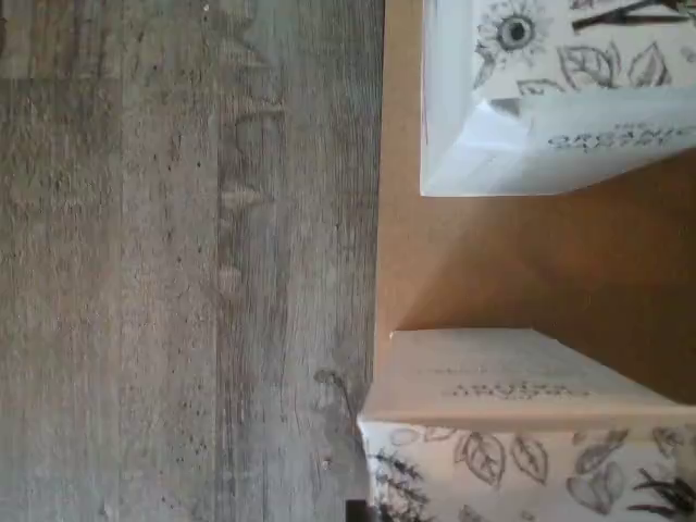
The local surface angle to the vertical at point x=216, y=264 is 90°.
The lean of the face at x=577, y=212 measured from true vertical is 88°.
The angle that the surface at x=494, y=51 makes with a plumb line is 70°.
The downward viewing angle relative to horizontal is 89°.
